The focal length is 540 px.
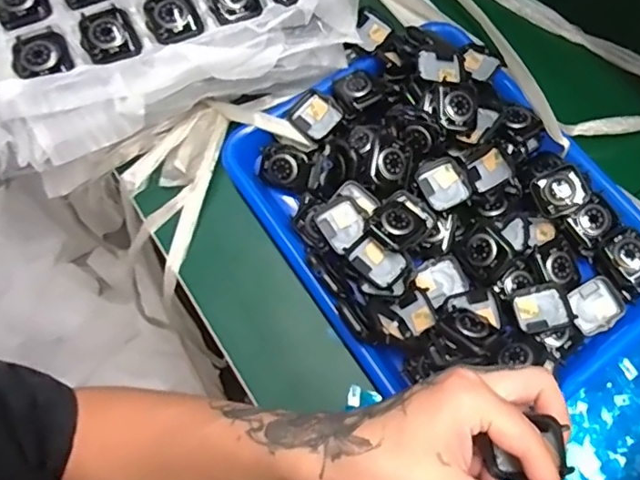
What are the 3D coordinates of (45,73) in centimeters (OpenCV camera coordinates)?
(-19.3, -12.3, 44.7)

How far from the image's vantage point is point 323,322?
437mm

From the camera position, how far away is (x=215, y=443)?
1.044 feet

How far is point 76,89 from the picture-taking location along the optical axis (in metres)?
0.442

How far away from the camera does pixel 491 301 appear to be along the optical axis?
0.391 meters

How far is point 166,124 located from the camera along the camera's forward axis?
0.508 meters

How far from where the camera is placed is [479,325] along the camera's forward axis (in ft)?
1.227

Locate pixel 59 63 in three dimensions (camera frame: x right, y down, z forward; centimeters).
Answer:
(-18.4, -13.2, 44.7)

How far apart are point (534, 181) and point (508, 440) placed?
0.728 ft

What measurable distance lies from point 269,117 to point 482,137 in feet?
0.603

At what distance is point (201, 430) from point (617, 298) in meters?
0.307

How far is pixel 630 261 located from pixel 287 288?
274 mm

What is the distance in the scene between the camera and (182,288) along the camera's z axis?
473mm

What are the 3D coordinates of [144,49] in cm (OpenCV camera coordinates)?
(-12.6, -14.5, 44.4)

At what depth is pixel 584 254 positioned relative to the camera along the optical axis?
1.302ft

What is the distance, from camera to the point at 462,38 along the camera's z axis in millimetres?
470

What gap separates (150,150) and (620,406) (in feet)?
1.452
